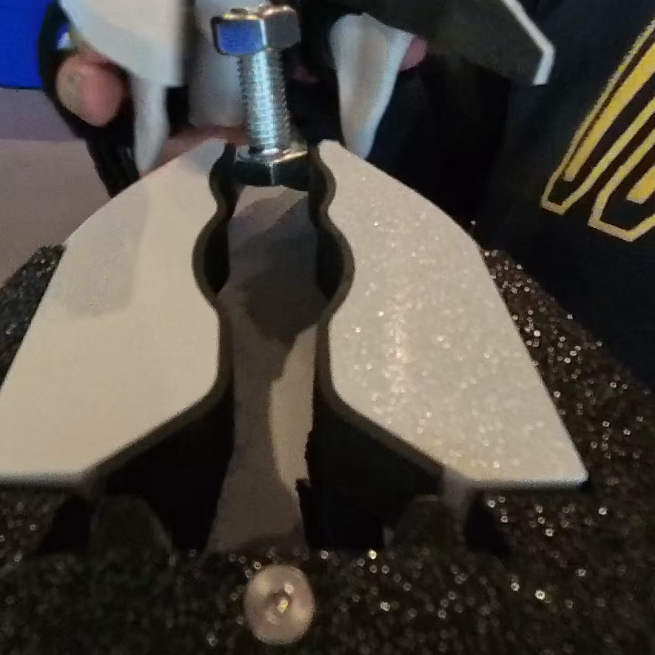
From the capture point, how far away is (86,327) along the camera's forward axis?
0.080 m

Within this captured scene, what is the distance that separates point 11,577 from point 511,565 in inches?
1.79

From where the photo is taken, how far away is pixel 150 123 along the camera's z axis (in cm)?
12.2

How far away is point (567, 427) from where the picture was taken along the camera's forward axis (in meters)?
0.076

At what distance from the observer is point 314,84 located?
18.9 cm

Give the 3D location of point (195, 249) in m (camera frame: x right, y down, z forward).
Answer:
(-0.021, -0.013, 0.092)

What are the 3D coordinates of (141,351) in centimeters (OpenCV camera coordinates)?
(-2.4, 0.2, 7.8)

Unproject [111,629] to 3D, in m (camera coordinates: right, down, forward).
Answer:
(-0.018, 0.023, 0.054)

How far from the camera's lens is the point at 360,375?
0.078 m

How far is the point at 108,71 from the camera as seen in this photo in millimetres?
120

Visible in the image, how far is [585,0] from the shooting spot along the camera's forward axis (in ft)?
0.718

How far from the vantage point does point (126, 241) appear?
0.304 feet

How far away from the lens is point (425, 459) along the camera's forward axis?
71 mm
